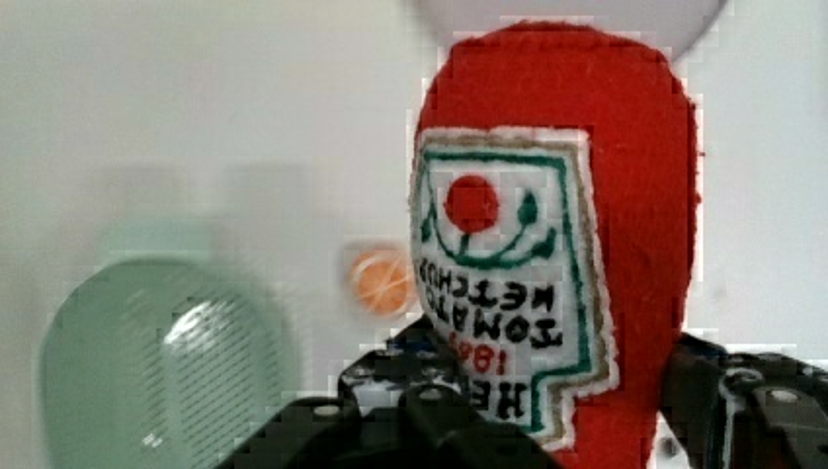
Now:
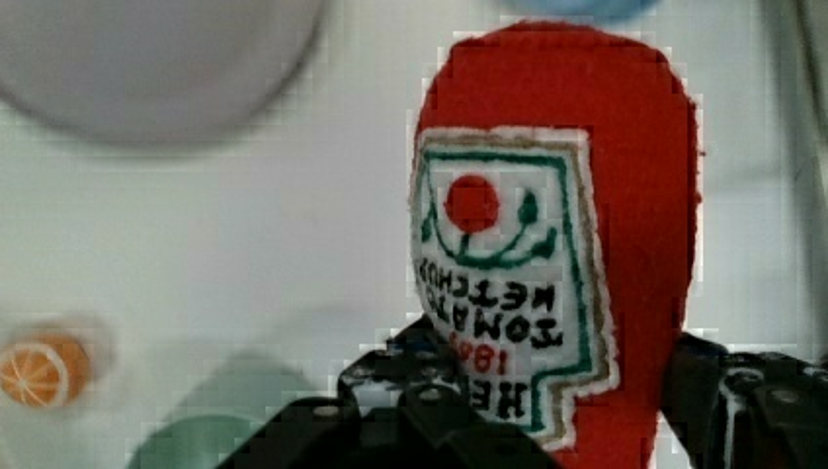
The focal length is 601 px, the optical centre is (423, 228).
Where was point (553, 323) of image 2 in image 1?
moved
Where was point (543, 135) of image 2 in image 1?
moved
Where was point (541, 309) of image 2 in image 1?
moved
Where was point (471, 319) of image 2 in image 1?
moved
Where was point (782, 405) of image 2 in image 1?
on the gripper
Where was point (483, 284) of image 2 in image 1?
moved
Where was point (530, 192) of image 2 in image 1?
moved
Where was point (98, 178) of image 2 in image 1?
out of view
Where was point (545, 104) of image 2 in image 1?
moved
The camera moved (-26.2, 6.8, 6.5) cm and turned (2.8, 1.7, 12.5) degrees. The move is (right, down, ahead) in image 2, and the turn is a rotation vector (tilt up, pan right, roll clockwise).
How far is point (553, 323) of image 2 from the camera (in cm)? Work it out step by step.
In image 1: it moved, so can't triangulate
Depth ≈ 12.1 cm
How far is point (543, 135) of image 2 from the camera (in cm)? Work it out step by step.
In image 1: it moved, so can't triangulate
Depth ≈ 11.0 cm
